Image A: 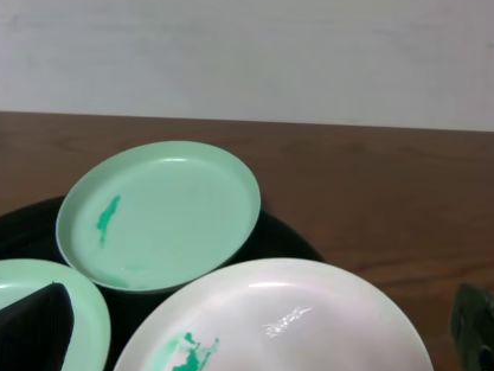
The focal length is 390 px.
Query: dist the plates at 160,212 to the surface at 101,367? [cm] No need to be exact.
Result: ~16 cm
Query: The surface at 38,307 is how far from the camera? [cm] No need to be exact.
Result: ~8 cm
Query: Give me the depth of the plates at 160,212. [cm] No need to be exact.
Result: ~38 cm
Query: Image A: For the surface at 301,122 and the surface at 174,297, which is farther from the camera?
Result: the surface at 301,122
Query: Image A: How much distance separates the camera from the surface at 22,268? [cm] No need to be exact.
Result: ~31 cm
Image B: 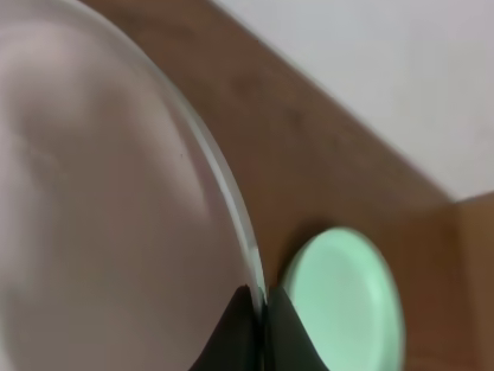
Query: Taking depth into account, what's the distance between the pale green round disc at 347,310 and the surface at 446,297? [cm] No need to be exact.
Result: ~27 cm
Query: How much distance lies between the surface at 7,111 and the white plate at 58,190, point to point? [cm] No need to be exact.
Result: ~3 cm
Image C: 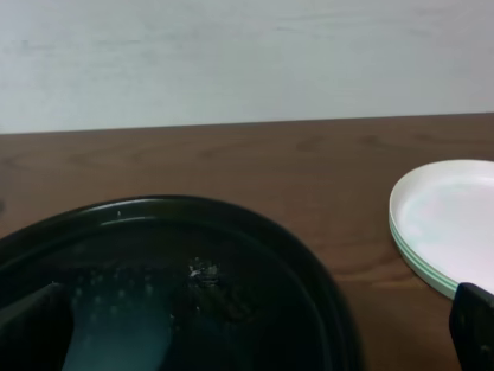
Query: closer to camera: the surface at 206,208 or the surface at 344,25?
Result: the surface at 206,208
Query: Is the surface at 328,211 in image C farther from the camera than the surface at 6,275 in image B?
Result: yes
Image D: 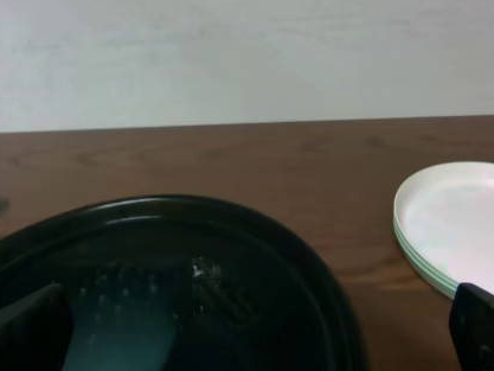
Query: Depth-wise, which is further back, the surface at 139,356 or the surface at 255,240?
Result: the surface at 255,240
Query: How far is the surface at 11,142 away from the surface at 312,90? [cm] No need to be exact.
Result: ~50 cm
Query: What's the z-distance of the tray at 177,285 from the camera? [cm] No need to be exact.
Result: ~33 cm
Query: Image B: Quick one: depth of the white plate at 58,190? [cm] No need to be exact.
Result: ~12 cm
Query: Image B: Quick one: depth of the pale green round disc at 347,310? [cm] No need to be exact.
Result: ~42 cm
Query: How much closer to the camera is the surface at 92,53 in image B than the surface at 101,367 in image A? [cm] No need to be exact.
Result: 13 cm
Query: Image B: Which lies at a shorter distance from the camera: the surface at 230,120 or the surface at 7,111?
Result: the surface at 7,111
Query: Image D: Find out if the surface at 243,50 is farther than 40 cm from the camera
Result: yes
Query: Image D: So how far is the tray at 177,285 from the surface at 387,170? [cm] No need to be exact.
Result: ~28 cm
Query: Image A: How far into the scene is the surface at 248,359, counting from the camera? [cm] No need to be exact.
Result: ~25 cm
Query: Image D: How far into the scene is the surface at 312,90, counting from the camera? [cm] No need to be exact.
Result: ~57 cm
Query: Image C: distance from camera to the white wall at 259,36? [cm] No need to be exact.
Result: ~54 cm
